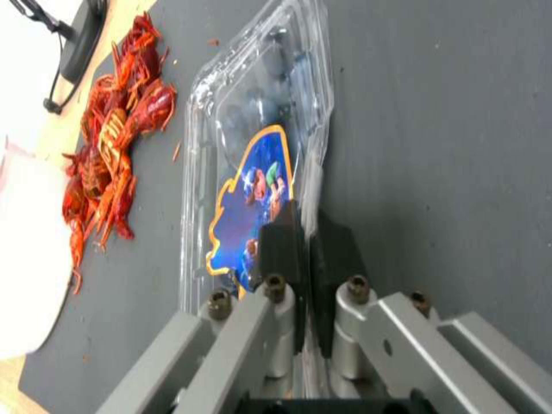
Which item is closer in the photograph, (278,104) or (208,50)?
(278,104)

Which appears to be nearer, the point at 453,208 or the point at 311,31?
the point at 453,208

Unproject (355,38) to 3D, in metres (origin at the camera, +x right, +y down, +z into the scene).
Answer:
(0.045, -0.075, 0.160)

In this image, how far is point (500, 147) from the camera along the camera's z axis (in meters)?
0.107

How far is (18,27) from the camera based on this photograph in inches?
29.43

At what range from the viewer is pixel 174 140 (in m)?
0.263

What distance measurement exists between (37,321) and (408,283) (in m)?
0.402

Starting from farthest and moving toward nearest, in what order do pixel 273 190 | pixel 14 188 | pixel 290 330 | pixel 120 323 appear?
pixel 14 188 → pixel 120 323 → pixel 273 190 → pixel 290 330

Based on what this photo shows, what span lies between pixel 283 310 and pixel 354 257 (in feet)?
0.111

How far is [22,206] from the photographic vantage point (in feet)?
1.010

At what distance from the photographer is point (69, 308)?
1.079 ft

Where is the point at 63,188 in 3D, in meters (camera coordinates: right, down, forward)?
(-0.273, -0.022, 0.355)

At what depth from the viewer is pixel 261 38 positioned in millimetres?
195

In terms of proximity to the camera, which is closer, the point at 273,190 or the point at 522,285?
the point at 522,285

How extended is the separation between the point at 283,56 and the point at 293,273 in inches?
4.86

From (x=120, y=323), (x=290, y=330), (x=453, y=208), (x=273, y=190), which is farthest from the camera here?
(x=120, y=323)

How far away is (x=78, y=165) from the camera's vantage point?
0.367 meters

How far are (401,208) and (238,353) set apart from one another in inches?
3.61

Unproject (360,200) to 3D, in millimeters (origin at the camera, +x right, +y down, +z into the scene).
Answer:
(41, -4, 138)

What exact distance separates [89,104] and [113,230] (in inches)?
6.44

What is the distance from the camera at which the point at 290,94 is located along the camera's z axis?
172 millimetres

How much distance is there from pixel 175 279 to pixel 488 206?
19.8cm

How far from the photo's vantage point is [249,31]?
8.49 inches
